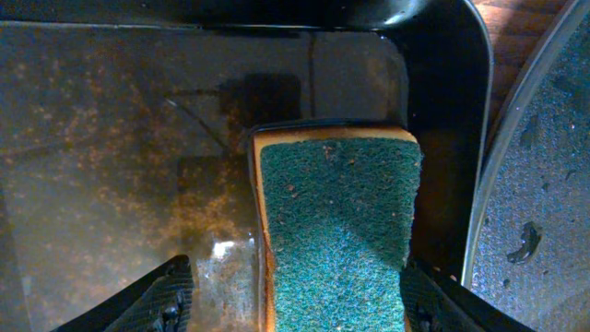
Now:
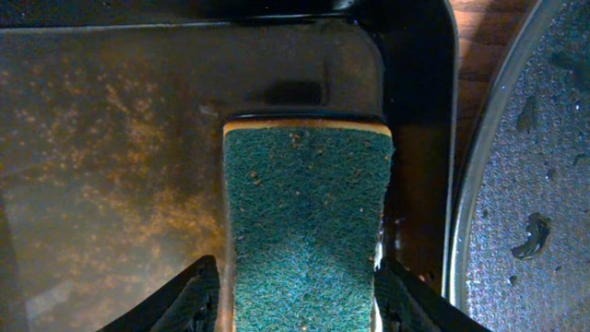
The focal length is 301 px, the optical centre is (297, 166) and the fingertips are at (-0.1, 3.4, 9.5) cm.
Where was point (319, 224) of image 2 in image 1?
[351, 229]
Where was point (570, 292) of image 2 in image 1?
[554, 294]
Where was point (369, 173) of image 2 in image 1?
[400, 180]
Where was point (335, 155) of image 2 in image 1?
[366, 164]
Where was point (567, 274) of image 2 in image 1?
[553, 277]
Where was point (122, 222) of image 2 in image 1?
[139, 224]
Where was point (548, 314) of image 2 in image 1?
[533, 314]
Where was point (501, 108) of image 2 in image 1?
[514, 127]
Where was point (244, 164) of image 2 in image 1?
[282, 179]
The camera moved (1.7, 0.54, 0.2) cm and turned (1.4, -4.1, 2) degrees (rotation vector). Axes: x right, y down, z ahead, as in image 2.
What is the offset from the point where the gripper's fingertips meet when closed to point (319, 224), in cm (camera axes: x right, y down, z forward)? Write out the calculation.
Match in image 1: (351, 229)
Lens distortion: small
Corrected for the turn = (351, 229) rotated by (-1.4, 4.1, -2) degrees = (376, 235)
Parallax in x = 376 - 319 = 57 px
Pixels from centre = 376 - 297 = 79 px
Depth = (focal length * move right - pixels from centre * move ahead) / parallax = (301 * 1.7 - 79 * 0.2) / 57 = (511.7 - 15.8) / 57 = 495.9 / 57 = 8.7 cm
Right of the camera = (x - centre x) * depth / focal length = (319 - 297) * 8.7 / 301 = 0.6 cm
Down from the camera = (y - centre y) * depth / focal length = (224 - 166) * 8.7 / 301 = 1.7 cm
Offset = (right, down, depth) - fingertips = (0.6, 1.7, 8.7) - (-0.1, 3.4, 9.5) = (0.7, -1.7, -0.8) cm
Between the fingers? no
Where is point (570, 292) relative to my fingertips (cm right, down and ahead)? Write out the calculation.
Match in image 1: (554, 294)
Lens distortion: small
Corrected for the turn = (554, 294) rotated by (-1.4, 4.1, -2) degrees = (602, 302)
Parallax in x = 602 - 570 = 32 px
Pixels from centre = 602 - 297 = 305 px
Depth = (focal length * move right - pixels from centre * move ahead) / parallax = (301 * 1.7 - 305 * 0.2) / 32 = (511.7 - 61) / 32 = 450.7 / 32 = 14.1 cm
Right of the camera ≈ 13.0 cm
Down from the camera ≈ 6.0 cm
Offset = (right, down, depth) - fingertips = (13.0, 6.0, 14.1) - (-0.1, 3.4, 9.5) = (13.1, 2.6, 4.6) cm
Between the fingers? no
